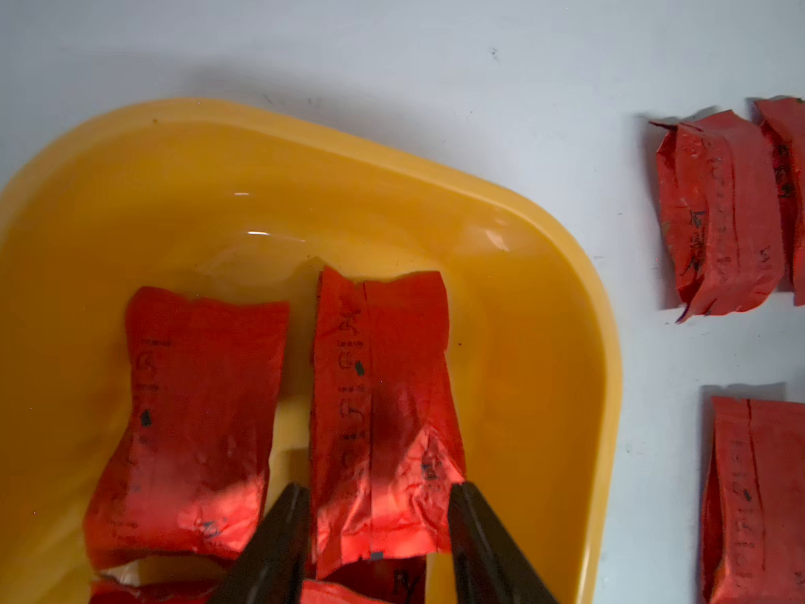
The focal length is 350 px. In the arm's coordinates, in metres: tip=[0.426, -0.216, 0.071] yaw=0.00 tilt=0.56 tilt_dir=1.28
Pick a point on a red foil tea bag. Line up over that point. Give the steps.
Red foil tea bag: at (180, 490)
Going straight down, the gripper lands at: (374, 475)
Offset right in the picture ≈ -0.062 m
Offset up in the picture ≈ -0.006 m
Picture right, in the arm's axes = (cos(yaw), sin(yaw)) = (cos(0.00), sin(0.00)) = (1.000, 0.000)
Picture up, in the arm's axes = (-sin(yaw), cos(yaw)) = (0.000, 1.000)
Move = offset right · picture right + offset up · picture up = -0.062 · (1.000, 0.000) + (-0.006) · (0.000, 1.000) = (-0.062, -0.006) m
Goal = tip + move = (0.426, -0.216) + (-0.062, -0.006) = (0.364, -0.222) m
Distance to move = √((-0.062)² + (-0.006)²) = 0.062 m
Lined up before the move (within 0.02 m)? 0.062 ≥ 0.02, so no
